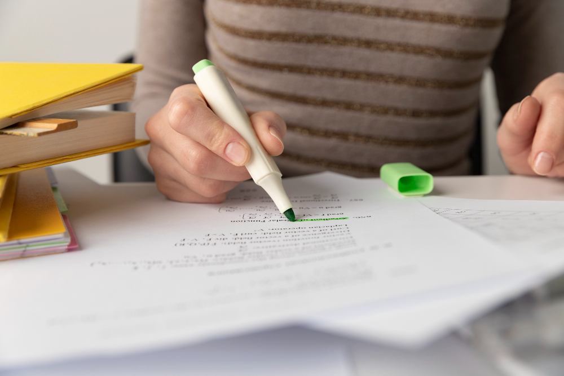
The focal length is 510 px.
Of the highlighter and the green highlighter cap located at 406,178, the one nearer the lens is the highlighter.
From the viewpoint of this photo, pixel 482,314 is 214 mm away.
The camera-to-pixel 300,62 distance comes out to 513 mm.
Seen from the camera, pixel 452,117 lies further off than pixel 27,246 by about 259 mm.
